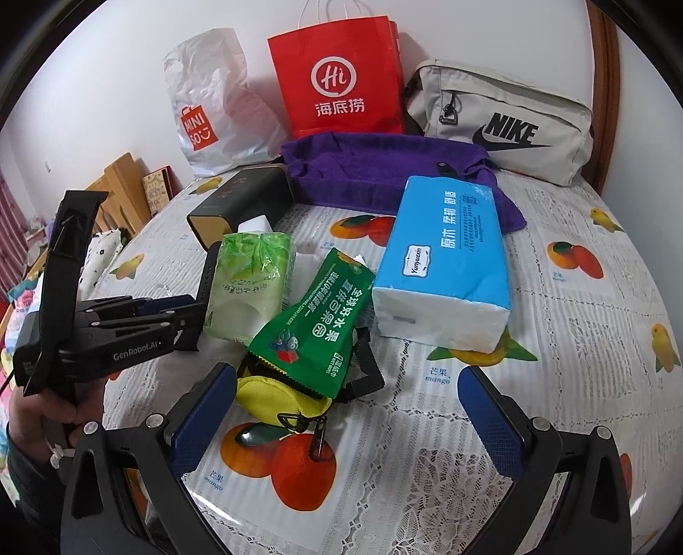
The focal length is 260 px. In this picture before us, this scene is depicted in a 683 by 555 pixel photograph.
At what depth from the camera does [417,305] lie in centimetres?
15.4

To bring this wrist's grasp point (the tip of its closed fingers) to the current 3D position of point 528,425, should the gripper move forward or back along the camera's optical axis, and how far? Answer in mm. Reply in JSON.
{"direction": "back", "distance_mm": 69}

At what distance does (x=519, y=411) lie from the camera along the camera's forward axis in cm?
6.8

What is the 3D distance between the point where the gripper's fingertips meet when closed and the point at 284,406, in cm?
5.2

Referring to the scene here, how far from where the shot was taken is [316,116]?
43.3cm

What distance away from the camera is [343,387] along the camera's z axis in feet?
0.50

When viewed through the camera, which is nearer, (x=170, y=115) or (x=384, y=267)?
(x=384, y=267)

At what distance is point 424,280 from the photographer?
151mm

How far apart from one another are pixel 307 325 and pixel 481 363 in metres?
0.12

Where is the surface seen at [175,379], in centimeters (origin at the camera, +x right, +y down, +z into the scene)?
(-15.2, 7.9, 18.7)

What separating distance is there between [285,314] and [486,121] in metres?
0.42

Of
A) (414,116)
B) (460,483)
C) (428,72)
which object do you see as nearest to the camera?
(460,483)

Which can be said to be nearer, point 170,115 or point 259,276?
point 259,276

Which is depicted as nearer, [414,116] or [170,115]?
[414,116]

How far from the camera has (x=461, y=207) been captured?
0.19 m

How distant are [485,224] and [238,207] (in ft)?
0.77

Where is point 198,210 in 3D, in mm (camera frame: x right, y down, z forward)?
(-173, -92, 259)

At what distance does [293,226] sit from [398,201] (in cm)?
12.7

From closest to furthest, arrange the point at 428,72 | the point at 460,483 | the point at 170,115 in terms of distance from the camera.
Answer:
the point at 460,483, the point at 428,72, the point at 170,115

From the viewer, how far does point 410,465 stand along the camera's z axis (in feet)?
0.43

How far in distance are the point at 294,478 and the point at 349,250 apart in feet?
0.69

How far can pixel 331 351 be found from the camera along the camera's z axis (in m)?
0.15

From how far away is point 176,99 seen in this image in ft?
1.11

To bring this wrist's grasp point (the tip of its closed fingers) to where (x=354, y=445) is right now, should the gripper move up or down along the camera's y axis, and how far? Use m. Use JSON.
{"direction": "down", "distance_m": 0.060}

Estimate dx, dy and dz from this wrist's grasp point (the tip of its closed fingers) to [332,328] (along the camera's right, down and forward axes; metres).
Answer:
(-0.011, -0.012, 0.034)

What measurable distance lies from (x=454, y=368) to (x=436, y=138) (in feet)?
1.27

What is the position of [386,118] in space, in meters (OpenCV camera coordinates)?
(0.072, -0.317, 0.407)
